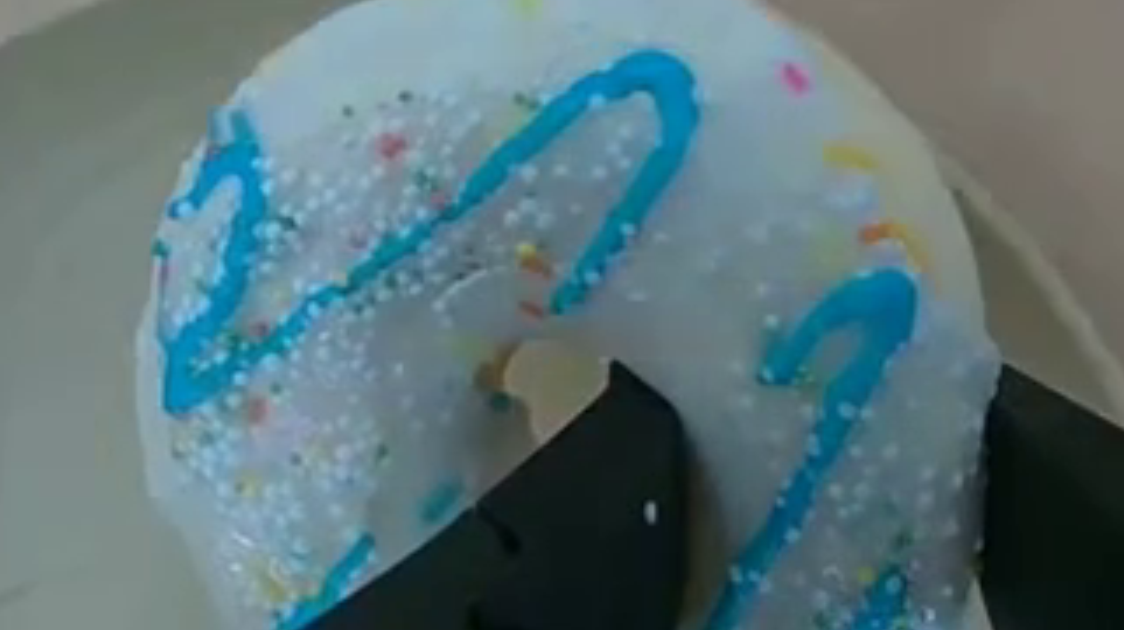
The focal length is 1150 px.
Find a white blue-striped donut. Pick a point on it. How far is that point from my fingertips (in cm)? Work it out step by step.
Where the fingertips would meet: at (825, 411), depth ≈ 10.9 cm
White blue-striped donut: at (551, 152), depth ≈ 8.8 cm
Ahead = object depth - fingertip depth = 8.8 - 10.9 = -2.1 cm
Right of the fingertips ≈ -2.3 cm
Down from the fingertips ≈ -2.3 cm
Straight-line distance = √(ahead² + right² + down²) = √((-2.1)² + (-2.3)² + (-2.3)²) = 3.9 cm
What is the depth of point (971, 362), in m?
0.09
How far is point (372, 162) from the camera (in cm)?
9.0
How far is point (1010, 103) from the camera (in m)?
0.15
